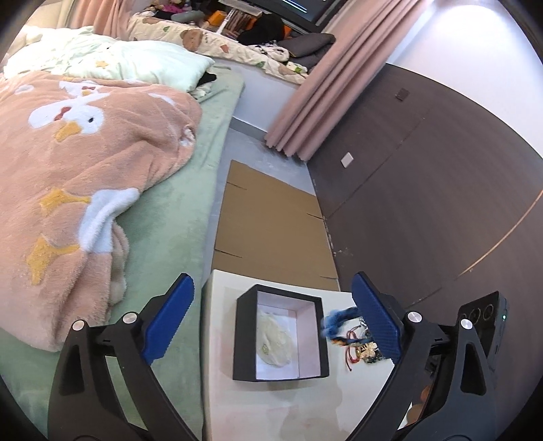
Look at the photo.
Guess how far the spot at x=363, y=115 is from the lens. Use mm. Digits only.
1321
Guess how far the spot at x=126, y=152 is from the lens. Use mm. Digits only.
255
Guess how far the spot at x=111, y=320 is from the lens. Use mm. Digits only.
168
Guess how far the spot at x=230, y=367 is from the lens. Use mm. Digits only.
208
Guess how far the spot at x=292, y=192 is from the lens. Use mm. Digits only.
1450
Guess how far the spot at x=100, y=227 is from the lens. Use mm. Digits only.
172
